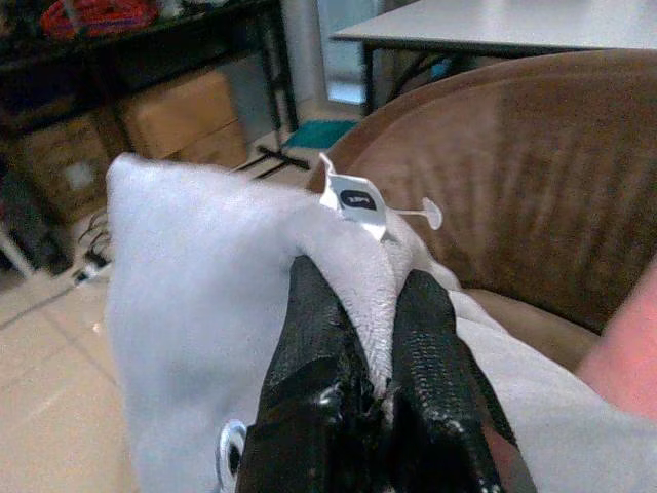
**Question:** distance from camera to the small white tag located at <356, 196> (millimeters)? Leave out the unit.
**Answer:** 98

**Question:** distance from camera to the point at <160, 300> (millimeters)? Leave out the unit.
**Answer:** 132

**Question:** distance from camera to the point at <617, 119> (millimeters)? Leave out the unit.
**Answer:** 555

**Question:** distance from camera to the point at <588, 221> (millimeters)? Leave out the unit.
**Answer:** 584

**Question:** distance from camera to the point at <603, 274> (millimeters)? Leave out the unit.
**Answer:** 590

